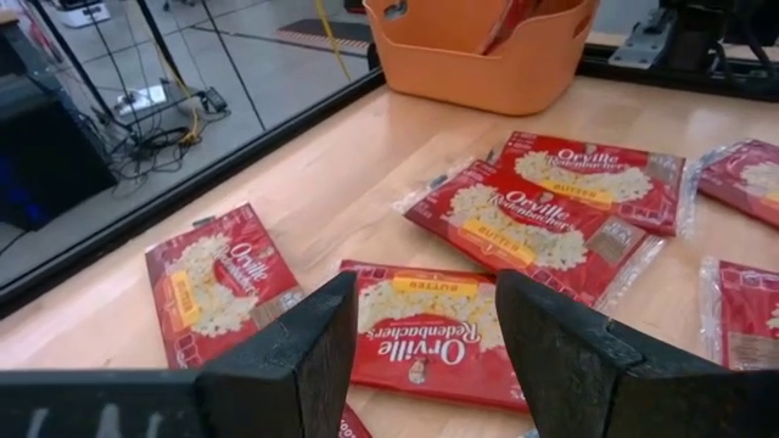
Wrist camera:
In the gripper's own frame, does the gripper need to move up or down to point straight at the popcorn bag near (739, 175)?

down

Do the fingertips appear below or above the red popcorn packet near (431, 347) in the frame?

above

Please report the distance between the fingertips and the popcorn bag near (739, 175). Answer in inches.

14.6

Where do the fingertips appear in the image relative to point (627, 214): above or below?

below

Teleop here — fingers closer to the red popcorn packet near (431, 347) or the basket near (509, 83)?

red popcorn packet

